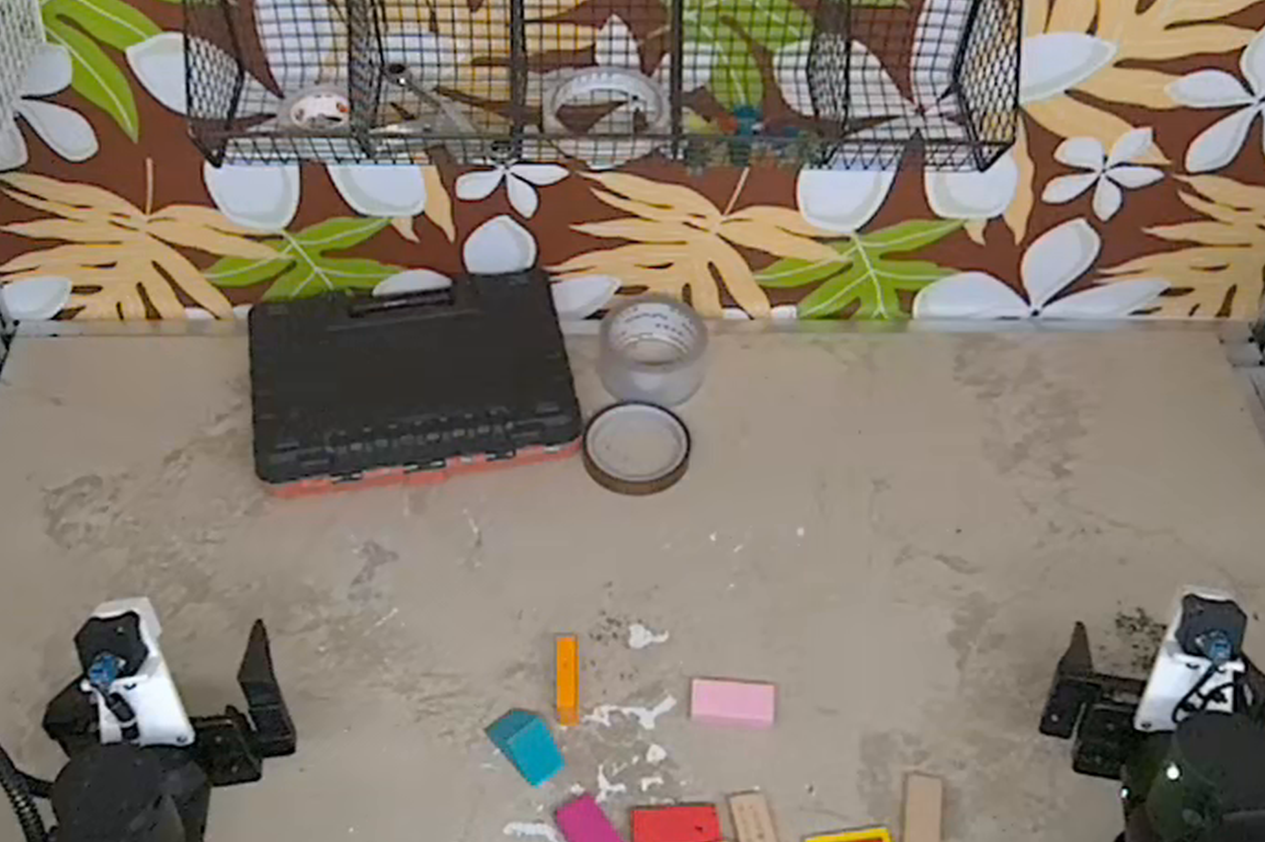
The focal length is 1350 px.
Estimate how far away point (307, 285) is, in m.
1.243
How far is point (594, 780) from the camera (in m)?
0.951
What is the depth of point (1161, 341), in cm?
124.1
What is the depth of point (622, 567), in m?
1.071
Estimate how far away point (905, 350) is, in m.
1.226
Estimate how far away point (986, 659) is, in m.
1.016
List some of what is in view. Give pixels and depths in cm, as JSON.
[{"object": "pink rectangular block", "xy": [717, 703], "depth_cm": 97.7}, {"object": "white tape roll in basket", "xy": [598, 100], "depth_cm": 100.1}, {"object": "teal triangular block", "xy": [535, 747], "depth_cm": 94.7}, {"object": "black red tool case", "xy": [377, 388], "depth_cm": 114.4}, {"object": "orange rectangular block", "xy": [567, 655], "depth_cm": 99.1}, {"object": "clear tape roll", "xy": [653, 344], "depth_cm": 121.4}]
